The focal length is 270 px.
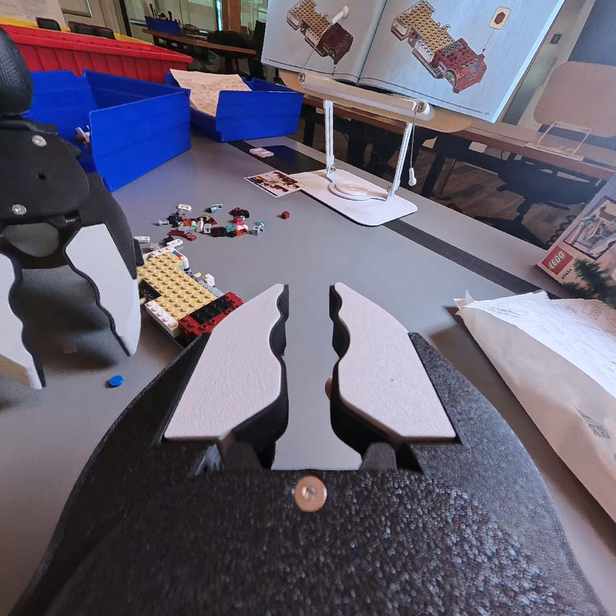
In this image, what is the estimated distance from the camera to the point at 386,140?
1.698 m

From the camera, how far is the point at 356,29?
35.3 centimetres

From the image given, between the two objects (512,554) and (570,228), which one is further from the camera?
(570,228)

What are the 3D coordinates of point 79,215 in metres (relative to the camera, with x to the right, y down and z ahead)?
(-0.147, -0.060, 0.175)

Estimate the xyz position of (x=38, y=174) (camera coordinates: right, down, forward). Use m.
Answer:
(-0.157, -0.078, 0.158)

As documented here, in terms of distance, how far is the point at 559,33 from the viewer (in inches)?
137.03

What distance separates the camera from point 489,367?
255mm

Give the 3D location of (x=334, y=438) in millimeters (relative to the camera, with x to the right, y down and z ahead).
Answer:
(19, 90, 189)

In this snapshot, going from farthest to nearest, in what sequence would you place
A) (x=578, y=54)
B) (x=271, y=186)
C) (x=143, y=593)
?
(x=578, y=54) > (x=271, y=186) > (x=143, y=593)

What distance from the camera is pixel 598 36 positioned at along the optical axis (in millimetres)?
1000

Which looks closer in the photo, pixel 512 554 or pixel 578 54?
pixel 512 554

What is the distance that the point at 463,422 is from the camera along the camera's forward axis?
66 mm

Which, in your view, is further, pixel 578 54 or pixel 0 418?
pixel 578 54

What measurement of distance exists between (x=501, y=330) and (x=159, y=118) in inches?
22.60

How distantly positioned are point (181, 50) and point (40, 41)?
11.476 feet

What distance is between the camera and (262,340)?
9.2 centimetres

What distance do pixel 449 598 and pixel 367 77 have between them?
0.472m

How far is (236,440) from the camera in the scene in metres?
0.065

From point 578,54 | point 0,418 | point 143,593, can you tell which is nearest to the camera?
point 143,593

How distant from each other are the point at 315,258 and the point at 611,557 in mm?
329

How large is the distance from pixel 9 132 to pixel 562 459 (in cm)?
41.2

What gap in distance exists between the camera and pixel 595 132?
3.714 ft

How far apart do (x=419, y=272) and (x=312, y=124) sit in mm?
2410
